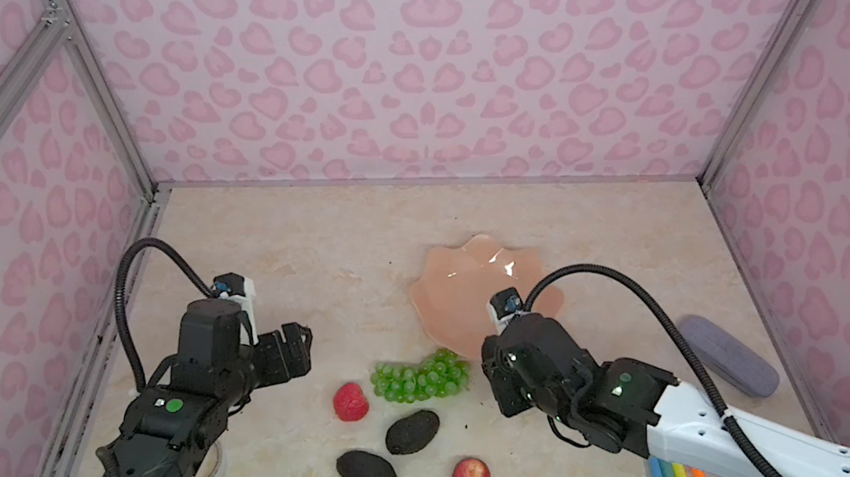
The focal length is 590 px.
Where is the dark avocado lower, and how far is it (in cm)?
(372, 476), 80.7 cm
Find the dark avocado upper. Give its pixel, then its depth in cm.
(408, 434), 84.9 cm
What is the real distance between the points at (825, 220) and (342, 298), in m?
0.813
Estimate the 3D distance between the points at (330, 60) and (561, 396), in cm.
71.3
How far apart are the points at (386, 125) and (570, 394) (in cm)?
71.0
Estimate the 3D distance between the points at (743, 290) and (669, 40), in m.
0.468
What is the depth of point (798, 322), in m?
1.019
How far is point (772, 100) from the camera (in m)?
1.061
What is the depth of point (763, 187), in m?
1.101
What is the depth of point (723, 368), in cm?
93.3
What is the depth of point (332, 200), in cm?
121.0
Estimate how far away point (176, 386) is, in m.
0.608
